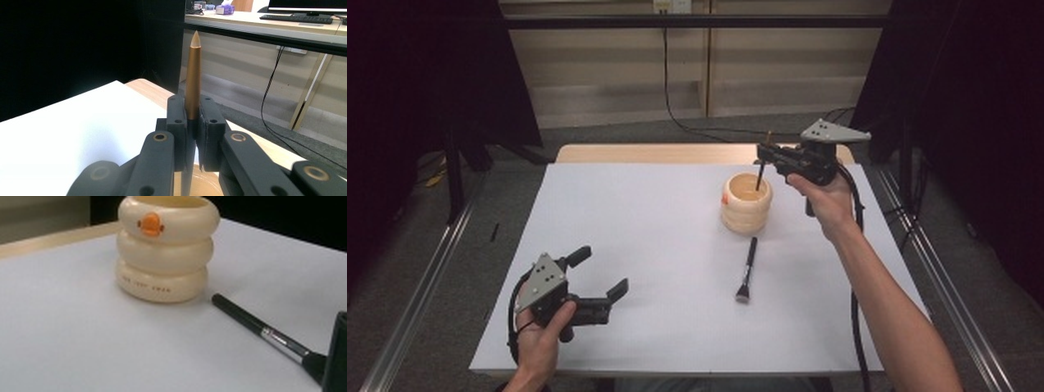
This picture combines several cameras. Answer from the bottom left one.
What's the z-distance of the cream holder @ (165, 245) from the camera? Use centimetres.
36.5 centimetres, roughly.
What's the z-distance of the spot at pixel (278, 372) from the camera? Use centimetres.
31.8 centimetres, roughly.
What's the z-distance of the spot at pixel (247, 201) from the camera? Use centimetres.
125.3 centimetres, roughly.
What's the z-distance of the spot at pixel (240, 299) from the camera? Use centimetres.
42.9 centimetres, roughly.
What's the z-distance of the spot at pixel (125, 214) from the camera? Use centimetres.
36.8 centimetres, roughly.
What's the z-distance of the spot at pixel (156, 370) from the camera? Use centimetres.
29.5 centimetres, roughly.
